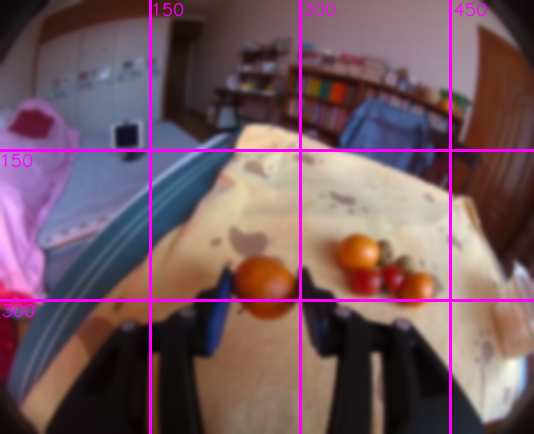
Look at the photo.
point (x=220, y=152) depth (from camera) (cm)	39.3
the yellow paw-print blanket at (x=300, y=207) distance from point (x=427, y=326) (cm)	21.0
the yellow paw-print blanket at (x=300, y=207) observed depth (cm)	25.1
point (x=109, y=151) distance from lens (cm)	114.1
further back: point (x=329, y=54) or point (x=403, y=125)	point (x=329, y=54)
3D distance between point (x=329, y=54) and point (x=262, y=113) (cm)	135.1
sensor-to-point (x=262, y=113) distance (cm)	250.0
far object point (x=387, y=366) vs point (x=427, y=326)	point (x=427, y=326)
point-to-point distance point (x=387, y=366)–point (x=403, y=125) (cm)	135.2
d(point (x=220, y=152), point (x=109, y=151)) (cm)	136.2
